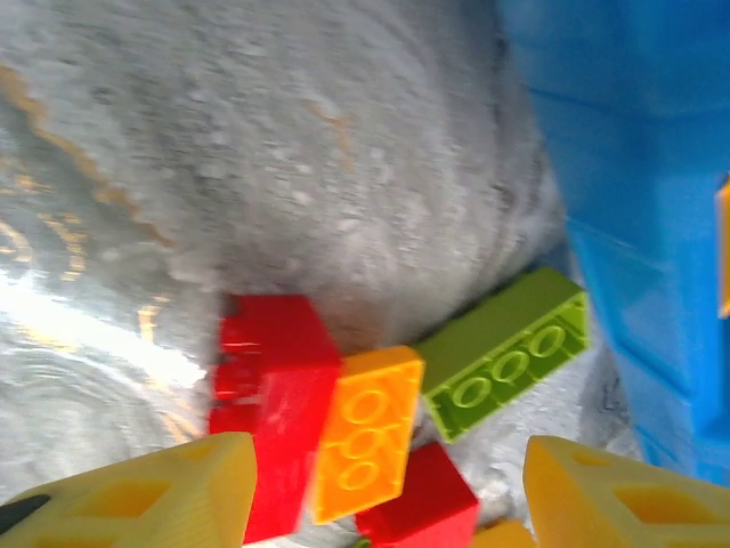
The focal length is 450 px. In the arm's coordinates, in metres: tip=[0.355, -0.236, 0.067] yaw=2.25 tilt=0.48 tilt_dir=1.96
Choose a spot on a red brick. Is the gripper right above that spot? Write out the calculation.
Red brick: pixel (275, 400)
Where the gripper would land: (338, 377)
Error right in the image ≈ -0.015 m
Error up in the image ≈ -0.001 m
Image right, in the arm's axes = (cos(yaw), sin(yaw)) = (cos(2.25), sin(2.25)) = (-0.628, 0.778)
Image up, in the arm's axes = (-sin(yaw), cos(yaw)) = (-0.778, -0.628)
Move = error right × image right + error up × image up = -0.015 × (-0.628, 0.778) + (-0.001) × (-0.778, -0.628) = (0.010, -0.011) m
Goal = tip + move = (0.355, -0.236) + (0.010, -0.011) = (0.365, -0.247) m
Length of the move = √(0.010² + (-0.011)²) = 0.015 m
Lined up (within 0.02 m)? 0.015 < 0.02, so yes
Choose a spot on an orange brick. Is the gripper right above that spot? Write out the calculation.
Orange brick: pixel (367, 438)
Where the gripper would land: (338, 377)
Error right in the image ≈ 0.011 m
Error up in the image ≈ -0.039 m
Image right, in the arm's axes = (cos(yaw), sin(yaw)) = (cos(2.25), sin(2.25)) = (-0.628, 0.778)
Image up, in the arm's axes = (-sin(yaw), cos(yaw)) = (-0.778, -0.628)
Move = error right × image right + error up × image up = 0.011 × (-0.628, 0.778) + (-0.039) × (-0.778, -0.628) = (0.023, 0.033) m
Goal = tip + move = (0.355, -0.236) + (0.023, 0.033) = (0.378, -0.203) m
Length of the move = √(0.023² + 0.033²) = 0.040 m
Lined up (within 0.02 m)? 0.040 ≥ 0.02, so no
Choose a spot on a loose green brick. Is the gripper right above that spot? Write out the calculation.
Loose green brick: pixel (508, 365)
Where the gripper would land: (338, 377)
Error right in the image ≈ 0.067 m
Error up in the image ≈ -0.033 m (as if seen from straight overhead; perspective puts the point's pixel above the landing spot)
Image right, in the arm's axes = (cos(yaw), sin(yaw)) = (cos(2.25), sin(2.25)) = (-0.628, 0.778)
Image up, in the arm's axes = (-sin(yaw), cos(yaw)) = (-0.778, -0.628)
Move = error right × image right + error up × image up = 0.067 × (-0.628, 0.778) + (-0.033) × (-0.778, -0.628) = (-0.016, 0.073) m
Goal = tip + move = (0.355, -0.236) + (-0.016, 0.073) = (0.339, -0.163) m
Length of the move = √((-0.016)² + 0.073²) = 0.075 m
Lined up (within 0.02 m)? 0.075 ≥ 0.02, so no
